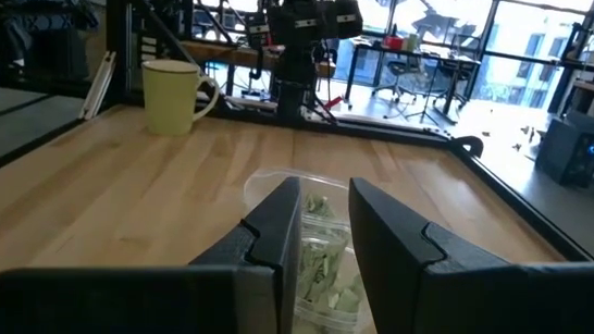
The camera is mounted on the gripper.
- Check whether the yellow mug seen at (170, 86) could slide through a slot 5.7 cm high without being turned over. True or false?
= False
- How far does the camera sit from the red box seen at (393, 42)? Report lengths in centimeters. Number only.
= 396.4
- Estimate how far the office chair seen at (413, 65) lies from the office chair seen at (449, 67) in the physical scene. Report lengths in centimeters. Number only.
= 43.5
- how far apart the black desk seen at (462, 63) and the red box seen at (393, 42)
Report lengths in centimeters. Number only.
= 99.3
